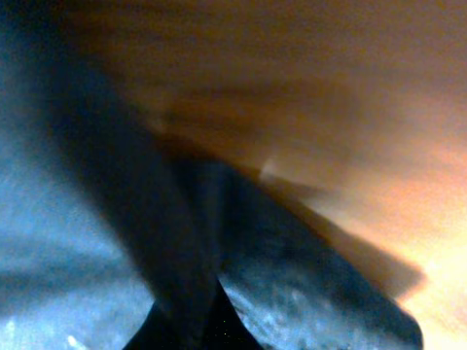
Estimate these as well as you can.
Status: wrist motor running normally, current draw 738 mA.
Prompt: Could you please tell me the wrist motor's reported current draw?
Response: The wrist motor's reported current draw is 738 mA.

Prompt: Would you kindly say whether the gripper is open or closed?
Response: I can't tell, as the gripper's fingers can't be clearly made out in this blurry photo.

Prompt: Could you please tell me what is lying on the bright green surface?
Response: The surface is brownish-orange, not green.

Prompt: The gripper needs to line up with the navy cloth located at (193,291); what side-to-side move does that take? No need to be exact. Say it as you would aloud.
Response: right: one millimetre

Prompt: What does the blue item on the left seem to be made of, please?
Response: Fabric, by the look of it.

